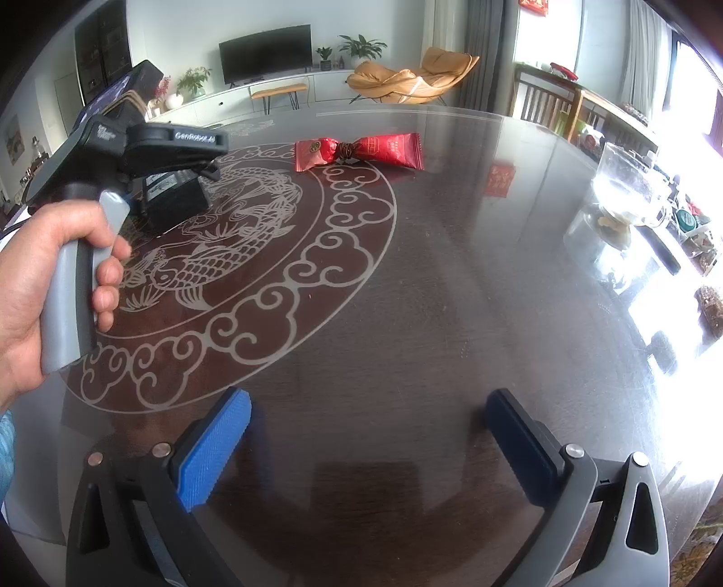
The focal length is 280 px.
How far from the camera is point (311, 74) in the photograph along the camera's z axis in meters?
1.81

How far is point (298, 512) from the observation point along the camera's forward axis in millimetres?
83

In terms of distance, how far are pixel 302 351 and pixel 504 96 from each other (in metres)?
2.57

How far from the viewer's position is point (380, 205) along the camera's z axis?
19.6 cm

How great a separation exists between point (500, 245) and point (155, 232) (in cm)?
27.8

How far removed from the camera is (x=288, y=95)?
6.225ft

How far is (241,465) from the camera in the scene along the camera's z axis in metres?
0.09

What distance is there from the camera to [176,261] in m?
0.17

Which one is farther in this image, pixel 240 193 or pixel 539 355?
pixel 240 193

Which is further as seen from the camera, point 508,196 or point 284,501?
point 508,196

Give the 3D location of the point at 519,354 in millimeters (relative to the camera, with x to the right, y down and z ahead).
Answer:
(77, 22, 123)

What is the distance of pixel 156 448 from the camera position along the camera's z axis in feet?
0.20

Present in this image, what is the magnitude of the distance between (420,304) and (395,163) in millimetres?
164

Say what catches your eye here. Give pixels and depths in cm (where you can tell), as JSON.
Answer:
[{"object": "red twisted candy wrapper", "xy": [361, 151], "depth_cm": 23.1}, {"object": "box", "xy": [176, 199], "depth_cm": 18.0}, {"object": "clear glass bowl", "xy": [628, 190]}]

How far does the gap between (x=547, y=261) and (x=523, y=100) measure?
7.852 ft

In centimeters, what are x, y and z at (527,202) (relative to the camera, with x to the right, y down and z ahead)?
(14.9, -9.9, 21.2)

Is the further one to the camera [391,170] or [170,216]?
[391,170]

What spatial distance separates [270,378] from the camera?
4.61 inches
